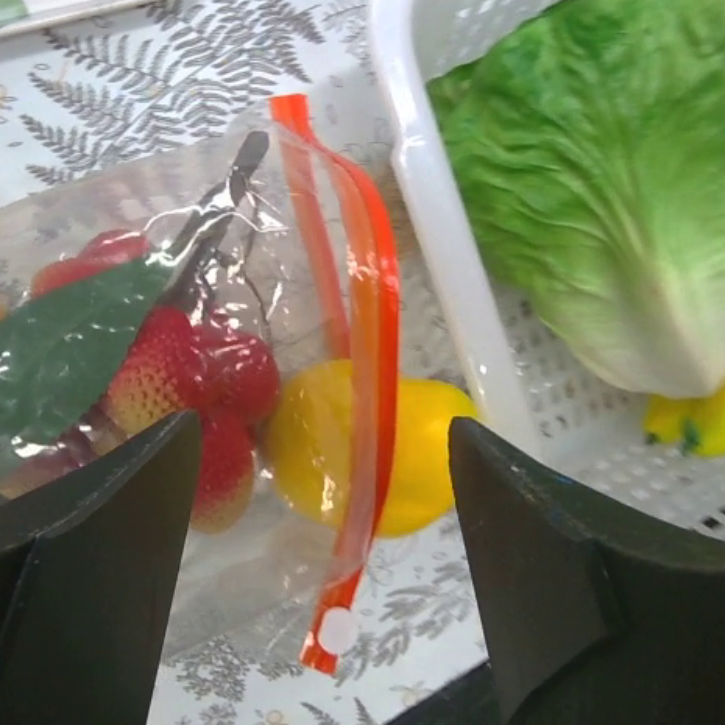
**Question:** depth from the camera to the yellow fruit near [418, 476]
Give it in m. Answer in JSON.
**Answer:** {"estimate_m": 0.191}

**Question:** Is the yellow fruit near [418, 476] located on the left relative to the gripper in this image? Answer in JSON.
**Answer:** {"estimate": false}

